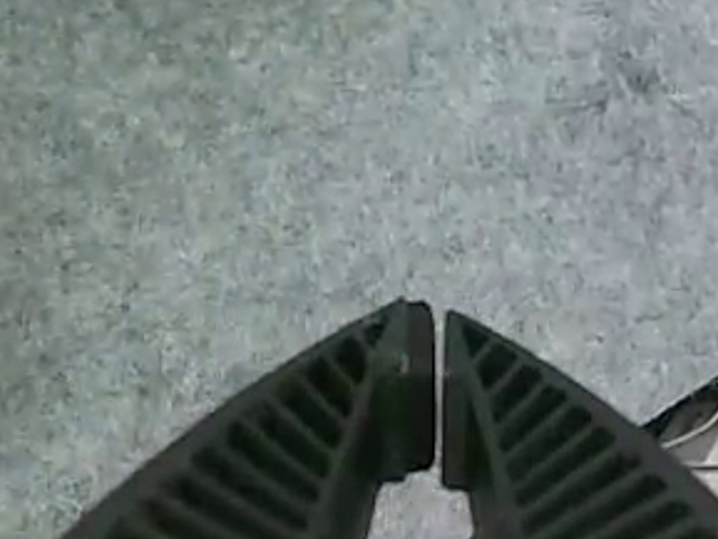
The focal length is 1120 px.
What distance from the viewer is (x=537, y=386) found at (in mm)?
116

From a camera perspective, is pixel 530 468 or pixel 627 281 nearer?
pixel 530 468

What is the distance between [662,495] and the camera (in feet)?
0.321

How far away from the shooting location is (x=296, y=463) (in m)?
0.108

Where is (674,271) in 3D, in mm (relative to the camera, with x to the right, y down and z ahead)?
(103, 1, 358)

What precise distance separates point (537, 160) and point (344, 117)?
64 mm

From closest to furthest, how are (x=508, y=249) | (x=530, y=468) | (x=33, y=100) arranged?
(x=530, y=468) < (x=33, y=100) < (x=508, y=249)

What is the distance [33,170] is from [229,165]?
0.154 feet

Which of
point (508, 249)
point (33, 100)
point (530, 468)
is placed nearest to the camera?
point (530, 468)

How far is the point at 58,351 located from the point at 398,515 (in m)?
0.103

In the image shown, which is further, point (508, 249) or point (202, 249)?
point (508, 249)

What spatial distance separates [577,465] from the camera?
10.4 centimetres

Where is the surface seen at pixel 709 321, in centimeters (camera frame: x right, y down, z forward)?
(11.6, 1.8, 36.5)

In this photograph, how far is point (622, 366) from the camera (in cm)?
35.1

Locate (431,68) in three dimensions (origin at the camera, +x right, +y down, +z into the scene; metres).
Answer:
(0.020, -0.058, 0.318)

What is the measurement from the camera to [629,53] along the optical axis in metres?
0.347

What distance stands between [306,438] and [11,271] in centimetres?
18.3

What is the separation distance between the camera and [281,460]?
4.20 inches

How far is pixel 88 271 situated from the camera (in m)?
0.284

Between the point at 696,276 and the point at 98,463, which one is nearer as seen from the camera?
the point at 98,463

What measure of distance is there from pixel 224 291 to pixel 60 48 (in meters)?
0.072

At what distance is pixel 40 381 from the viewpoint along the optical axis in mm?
281
